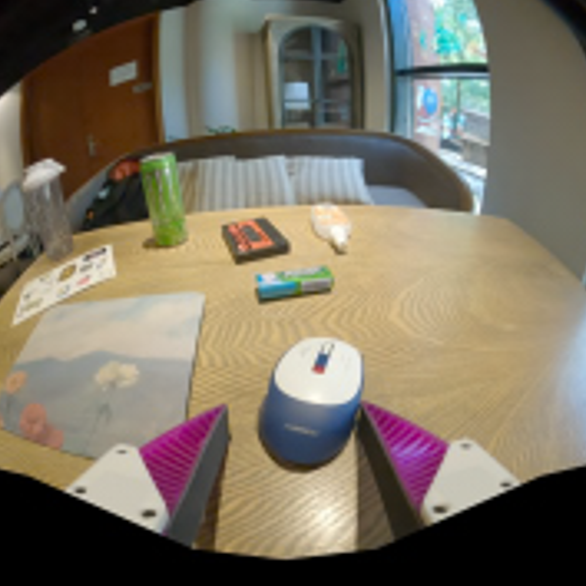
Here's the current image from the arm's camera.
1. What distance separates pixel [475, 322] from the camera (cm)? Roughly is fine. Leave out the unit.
28
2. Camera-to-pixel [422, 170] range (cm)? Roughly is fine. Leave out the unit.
121
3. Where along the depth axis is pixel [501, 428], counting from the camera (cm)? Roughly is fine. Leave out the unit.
17
